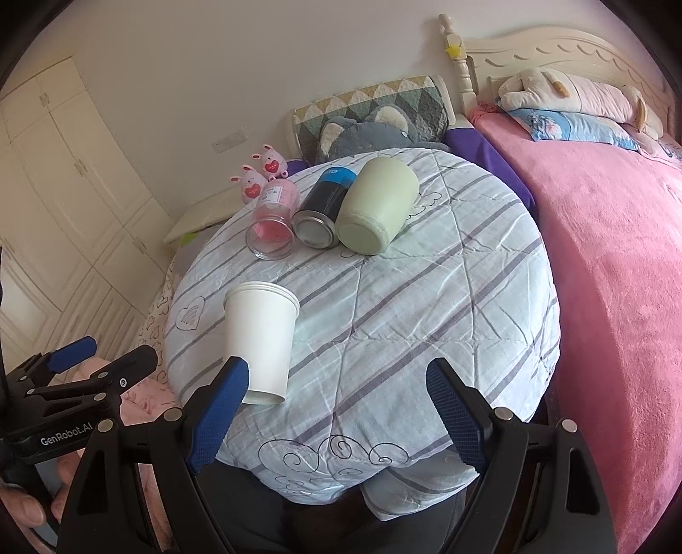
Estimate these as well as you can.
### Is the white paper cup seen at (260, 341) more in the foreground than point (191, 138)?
yes

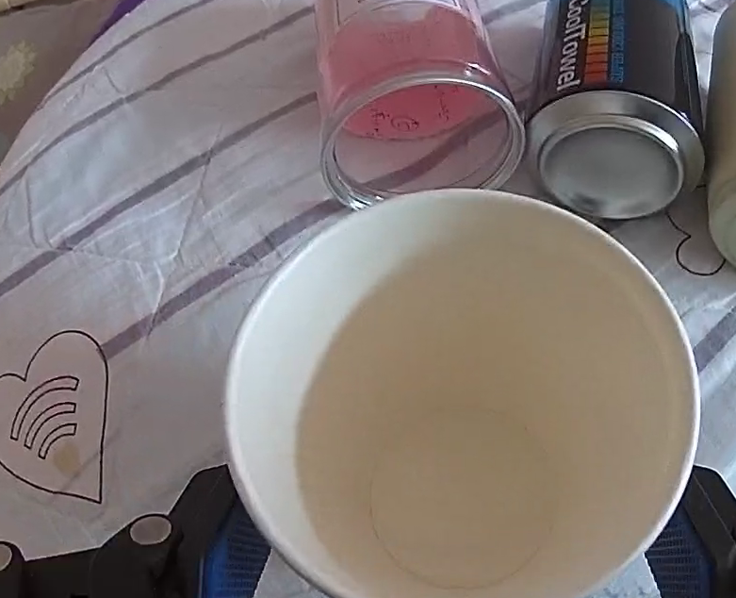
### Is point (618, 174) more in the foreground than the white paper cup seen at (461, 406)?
no

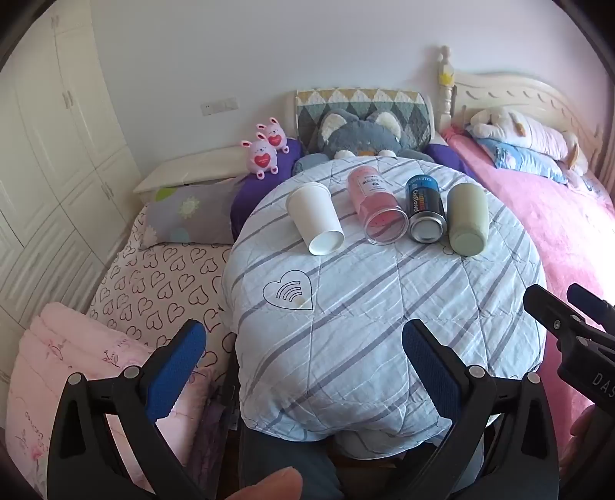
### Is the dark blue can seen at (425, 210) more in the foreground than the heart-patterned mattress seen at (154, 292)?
yes

